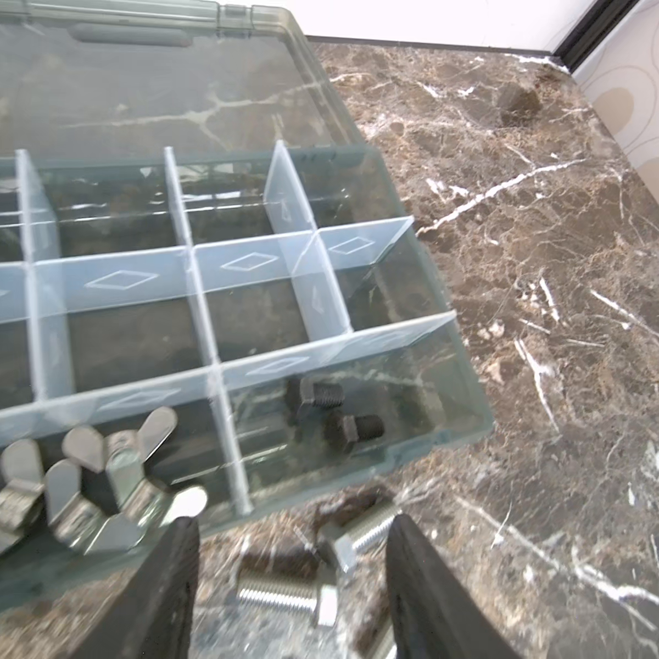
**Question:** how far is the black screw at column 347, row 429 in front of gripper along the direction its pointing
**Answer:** Roughly 10.3 cm.

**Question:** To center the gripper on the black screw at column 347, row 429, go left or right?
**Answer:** Looks like right.

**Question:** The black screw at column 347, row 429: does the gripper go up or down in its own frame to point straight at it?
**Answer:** It's down.

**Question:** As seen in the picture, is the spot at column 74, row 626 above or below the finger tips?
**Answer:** In the picture, the spot at column 74, row 626 is below the finger tips.

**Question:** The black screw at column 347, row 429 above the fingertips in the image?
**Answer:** Yes.

